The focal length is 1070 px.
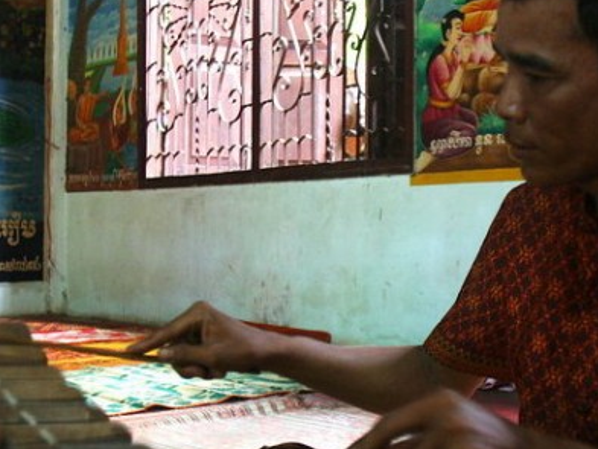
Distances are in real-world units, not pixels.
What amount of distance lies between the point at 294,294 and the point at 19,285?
2.32m

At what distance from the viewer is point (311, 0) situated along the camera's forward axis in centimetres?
483

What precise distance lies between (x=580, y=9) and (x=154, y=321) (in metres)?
4.89

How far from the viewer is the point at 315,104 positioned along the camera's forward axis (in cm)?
482

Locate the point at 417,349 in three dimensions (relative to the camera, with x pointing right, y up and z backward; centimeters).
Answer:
(18, -19, -162)

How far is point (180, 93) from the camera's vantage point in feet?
18.9

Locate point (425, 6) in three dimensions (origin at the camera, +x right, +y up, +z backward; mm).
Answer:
(500, 853, -4238)

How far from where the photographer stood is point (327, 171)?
4.71m

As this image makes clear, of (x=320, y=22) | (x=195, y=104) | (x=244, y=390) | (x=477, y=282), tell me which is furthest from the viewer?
(x=195, y=104)

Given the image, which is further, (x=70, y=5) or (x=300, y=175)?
(x=70, y=5)

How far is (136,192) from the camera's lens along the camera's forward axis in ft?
19.8

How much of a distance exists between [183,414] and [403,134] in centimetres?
166

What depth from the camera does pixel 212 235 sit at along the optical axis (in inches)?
211

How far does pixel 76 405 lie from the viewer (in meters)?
1.24

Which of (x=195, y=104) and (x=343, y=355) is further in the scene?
(x=195, y=104)

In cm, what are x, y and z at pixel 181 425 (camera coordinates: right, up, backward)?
(-34, -59, -313)

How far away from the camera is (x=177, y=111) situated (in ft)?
19.0

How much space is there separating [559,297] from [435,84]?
9.54ft

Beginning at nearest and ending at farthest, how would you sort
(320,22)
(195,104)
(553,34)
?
(553,34)
(320,22)
(195,104)

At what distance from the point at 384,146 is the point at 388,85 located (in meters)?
0.25

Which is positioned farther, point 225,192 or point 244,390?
point 225,192

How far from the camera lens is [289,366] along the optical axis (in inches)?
61.7

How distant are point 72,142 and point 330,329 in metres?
2.62
